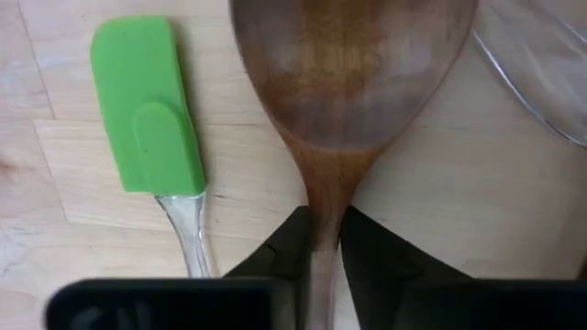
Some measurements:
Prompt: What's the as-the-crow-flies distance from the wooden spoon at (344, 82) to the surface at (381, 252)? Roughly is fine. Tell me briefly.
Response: That's roughly 5 cm.

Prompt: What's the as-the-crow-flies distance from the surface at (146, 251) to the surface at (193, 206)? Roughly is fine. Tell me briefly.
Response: That's roughly 3 cm.

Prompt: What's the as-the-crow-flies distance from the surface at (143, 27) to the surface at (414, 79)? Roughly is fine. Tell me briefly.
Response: That's roughly 8 cm.

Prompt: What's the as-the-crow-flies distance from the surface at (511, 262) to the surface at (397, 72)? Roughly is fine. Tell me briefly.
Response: That's roughly 8 cm.

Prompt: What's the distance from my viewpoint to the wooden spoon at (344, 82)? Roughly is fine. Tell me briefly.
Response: That's 9 cm.

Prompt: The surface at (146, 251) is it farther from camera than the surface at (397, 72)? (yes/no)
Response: yes

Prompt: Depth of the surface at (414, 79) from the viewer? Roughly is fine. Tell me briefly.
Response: About 9 cm from the camera.

